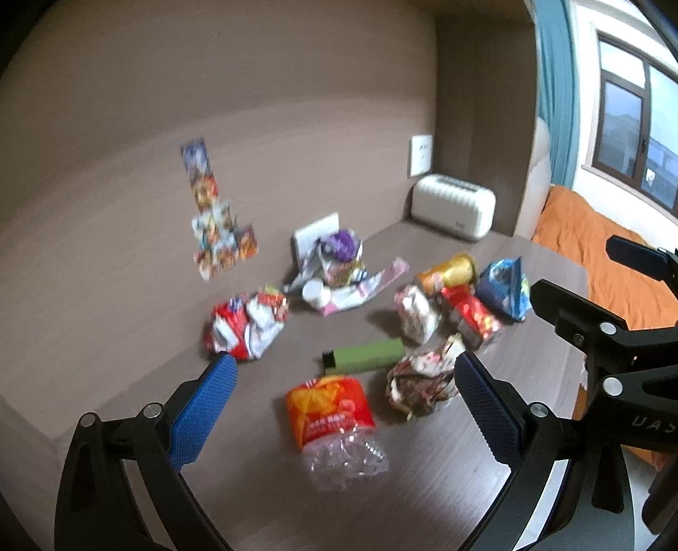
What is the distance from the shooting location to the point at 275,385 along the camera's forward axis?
0.279 metres

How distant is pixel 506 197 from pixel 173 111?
0.567 metres

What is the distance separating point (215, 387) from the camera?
8.5cm

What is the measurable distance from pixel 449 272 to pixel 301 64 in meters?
0.330

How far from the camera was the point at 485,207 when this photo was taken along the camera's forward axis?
0.445 meters

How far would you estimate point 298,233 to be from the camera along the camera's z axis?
0.349m

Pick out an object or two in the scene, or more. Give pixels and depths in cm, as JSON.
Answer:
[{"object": "red-and-white crumpled bag", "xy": [246, 324], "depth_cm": 28.0}, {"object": "table", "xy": [407, 505], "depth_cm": 18.0}, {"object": "red-orange label", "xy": [331, 426], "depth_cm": 19.3}, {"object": "green tube", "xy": [366, 356], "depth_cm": 27.3}]

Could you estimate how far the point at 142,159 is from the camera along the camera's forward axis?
0.565ft

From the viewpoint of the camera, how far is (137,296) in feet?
0.713

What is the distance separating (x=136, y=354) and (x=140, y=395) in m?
0.058

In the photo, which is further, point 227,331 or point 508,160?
point 508,160

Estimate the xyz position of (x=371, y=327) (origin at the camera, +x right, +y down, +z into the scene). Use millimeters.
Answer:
(41, 66, 337)

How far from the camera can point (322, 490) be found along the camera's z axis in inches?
7.60

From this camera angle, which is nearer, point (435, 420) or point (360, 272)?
point (435, 420)

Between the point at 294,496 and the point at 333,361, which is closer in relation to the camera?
the point at 294,496

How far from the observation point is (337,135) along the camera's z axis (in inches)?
12.66

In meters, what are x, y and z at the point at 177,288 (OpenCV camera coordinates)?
(-0.175, 0.013, 0.251)

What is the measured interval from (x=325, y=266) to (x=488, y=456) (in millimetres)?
306
